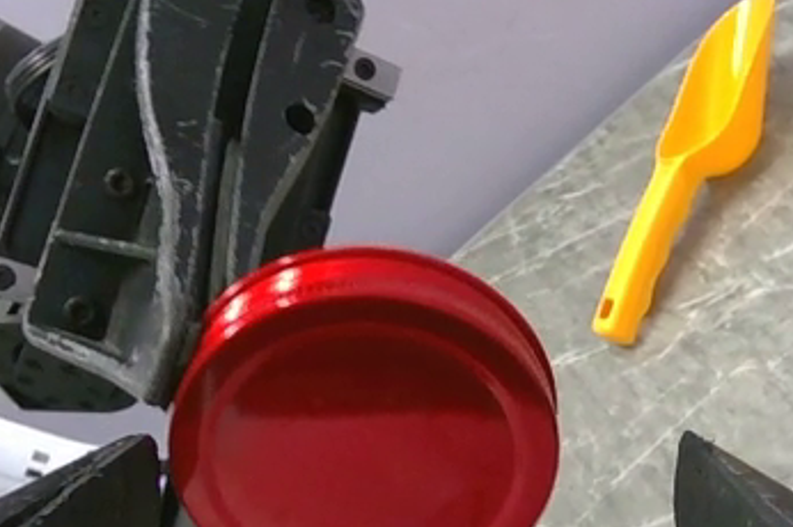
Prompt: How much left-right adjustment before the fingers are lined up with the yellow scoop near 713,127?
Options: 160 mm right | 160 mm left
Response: 160 mm right

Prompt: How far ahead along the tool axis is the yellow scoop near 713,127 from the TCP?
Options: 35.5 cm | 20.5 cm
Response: 35.5 cm

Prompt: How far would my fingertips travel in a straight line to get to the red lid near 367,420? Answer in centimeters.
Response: 1.5 cm

